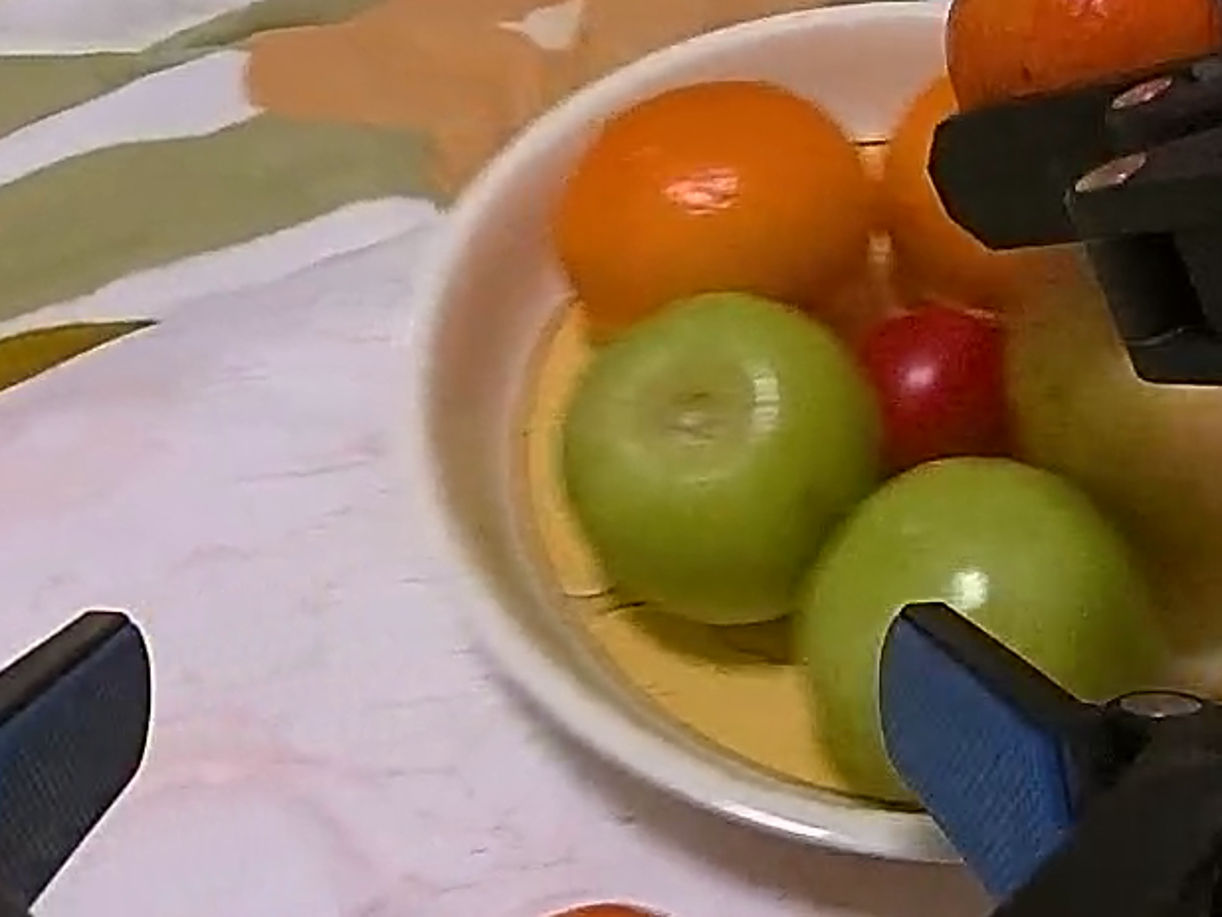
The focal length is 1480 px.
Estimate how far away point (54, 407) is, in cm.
32.0
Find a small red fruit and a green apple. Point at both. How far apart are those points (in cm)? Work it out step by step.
Small red fruit: at (937, 367), depth ≈ 24.8 cm
Green apple: at (717, 440), depth ≈ 22.6 cm
Difference in the image plane ≈ 4.3 cm
Depth difference = 24.8 - 22.6 = 2.2 cm
Straight-line distance = √(difference in the image plane² + depth difference²) = √(4.3² + 2.2²) = 4.8 cm
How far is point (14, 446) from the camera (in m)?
0.310
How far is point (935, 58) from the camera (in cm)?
32.0
